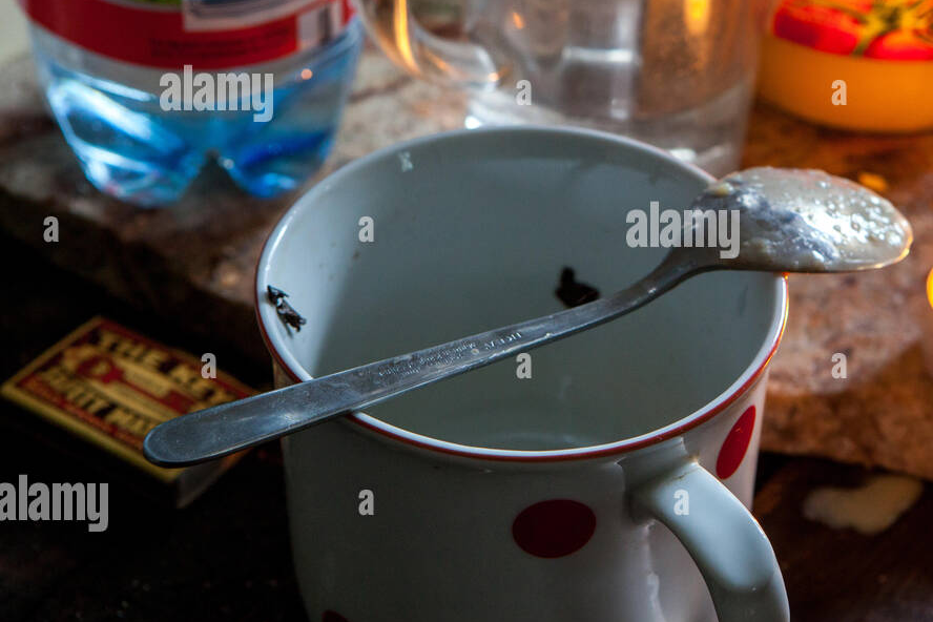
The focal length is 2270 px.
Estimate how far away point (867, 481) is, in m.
0.50
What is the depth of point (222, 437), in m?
0.38
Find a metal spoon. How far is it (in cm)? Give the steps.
Position in the image: (765, 245)
Endpoints: (148, 458), (886, 201)
Span in pixels = sqrt((886 - 148)^2 + (458 - 201)^2) = 781 px
Real span: about 14.7 cm
Depth = focal length * real span / span in pixels = 2270 * 14.7 / 781 = 42.7 cm
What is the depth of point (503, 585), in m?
0.39
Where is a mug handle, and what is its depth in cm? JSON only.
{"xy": [723, 576], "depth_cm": 37.5}
